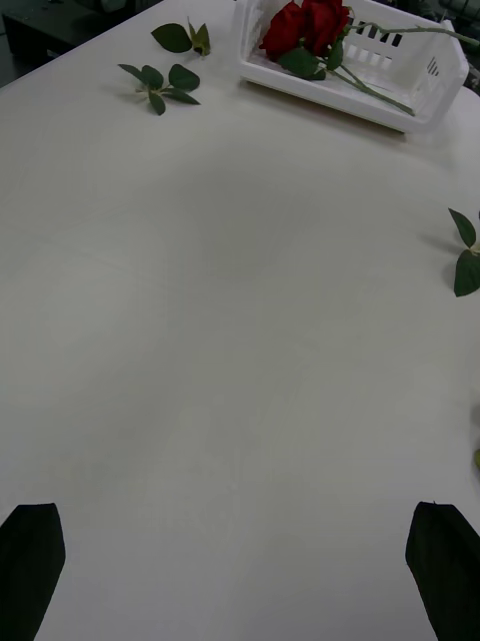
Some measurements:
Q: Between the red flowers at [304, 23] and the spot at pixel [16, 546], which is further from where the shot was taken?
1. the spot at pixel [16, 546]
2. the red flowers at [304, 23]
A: 2.
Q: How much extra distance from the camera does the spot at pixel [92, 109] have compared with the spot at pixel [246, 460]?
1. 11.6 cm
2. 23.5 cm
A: 2.
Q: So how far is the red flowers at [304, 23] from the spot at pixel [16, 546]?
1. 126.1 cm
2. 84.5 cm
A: 2.
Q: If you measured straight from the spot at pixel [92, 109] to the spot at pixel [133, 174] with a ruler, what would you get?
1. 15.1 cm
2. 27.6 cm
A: 1.
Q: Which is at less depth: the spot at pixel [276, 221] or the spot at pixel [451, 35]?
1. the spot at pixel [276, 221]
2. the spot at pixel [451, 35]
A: 1.
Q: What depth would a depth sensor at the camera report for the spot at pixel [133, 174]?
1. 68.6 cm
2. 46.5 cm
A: 2.
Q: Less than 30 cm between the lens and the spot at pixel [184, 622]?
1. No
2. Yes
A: 2.
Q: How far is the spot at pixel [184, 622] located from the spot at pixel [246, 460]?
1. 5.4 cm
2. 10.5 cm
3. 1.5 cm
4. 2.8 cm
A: 2.
